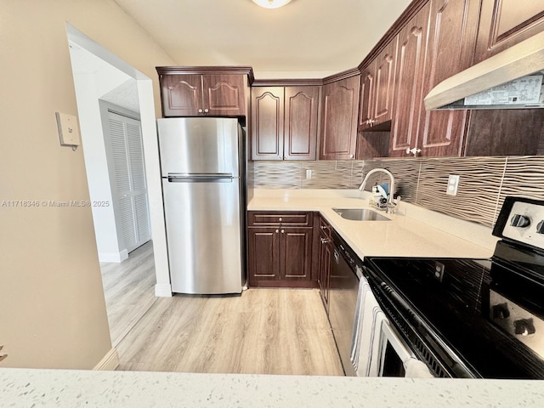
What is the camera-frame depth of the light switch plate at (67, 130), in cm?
116.1
